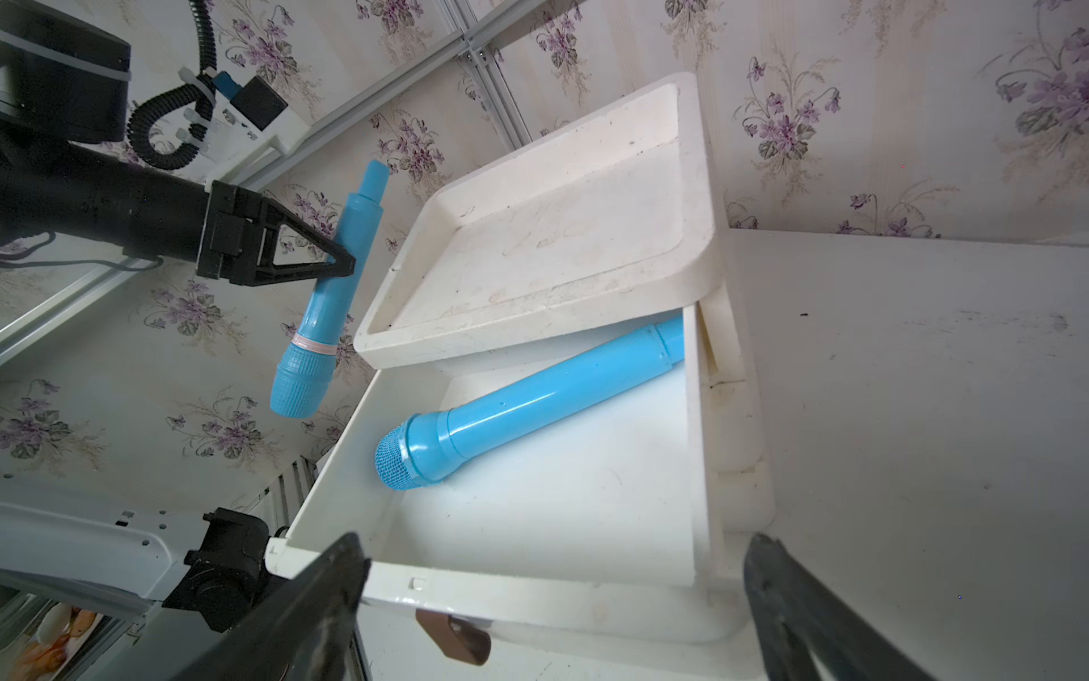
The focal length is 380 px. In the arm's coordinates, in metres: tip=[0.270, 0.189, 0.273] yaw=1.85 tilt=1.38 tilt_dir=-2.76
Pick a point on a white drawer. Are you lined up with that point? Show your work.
White drawer: at (531, 598)
Where the gripper would land if lowered straight down: (615, 621)
Gap right in the image ≈ -0.030 m
Gap up in the image ≈ 0.010 m
Image right, in the arm's axes = (cos(yaw), sin(yaw)) = (cos(1.85), sin(1.85)) = (-0.276, 0.961)
Image up, in the arm's axes = (-sin(yaw), cos(yaw)) = (-0.961, -0.276)
Move = gap right · image right + gap up · image up = -0.030 · (-0.276, 0.961) + 0.010 · (-0.961, -0.276) = (-0.001, -0.032) m
Goal = tip + move = (0.270, 0.189) + (-0.001, -0.032) = (0.269, 0.157) m
Length of the move = √((-0.001)² + (-0.032)²) = 0.032 m
Lined up (within 0.02 m)? 0.032 ≥ 0.02, so no
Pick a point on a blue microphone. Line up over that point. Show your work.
Blue microphone: at (531, 401)
Where the gripper would land if lowered straight down: (615, 621)
Gap right in the image ≈ -0.051 m
Gap up in the image ≈ 0.130 m
Image right, in the arm's axes = (cos(yaw), sin(yaw)) = (cos(1.85), sin(1.85)) = (-0.276, 0.961)
Image up, in the arm's axes = (-sin(yaw), cos(yaw)) = (-0.961, -0.276)
Move = gap right · image right + gap up · image up = -0.051 · (-0.276, 0.961) + 0.130 · (-0.961, -0.276) = (-0.111, -0.085) m
Goal = tip + move = (0.270, 0.189) + (-0.111, -0.085) = (0.159, 0.104) m
Length of the move = √((-0.111)² + (-0.085)²) = 0.140 m
Lined up to begin with (within 0.02 m)? 0.140 ≥ 0.02, so no
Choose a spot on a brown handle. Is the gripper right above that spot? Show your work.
Brown handle: at (453, 637)
Where the gripper would land if lowered straight down: (615, 621)
Gap right in the image ≈ -0.082 m
Gap up in the image ≈ 0.010 m (measured parallel to the ground, though from here the point appears below the landing spot)
Image right, in the arm's axes = (cos(yaw), sin(yaw)) = (cos(1.85), sin(1.85)) = (-0.276, 0.961)
Image up, in the arm's axes = (-sin(yaw), cos(yaw)) = (-0.961, -0.276)
Move = gap right · image right + gap up · image up = -0.082 · (-0.276, 0.961) + 0.010 · (-0.961, -0.276) = (0.013, -0.082) m
Goal = tip + move = (0.270, 0.189) + (0.013, -0.082) = (0.283, 0.107) m
Length of the move = √(0.013² + (-0.082)²) = 0.083 m
Lined up (within 0.02 m)? 0.083 ≥ 0.02, so no
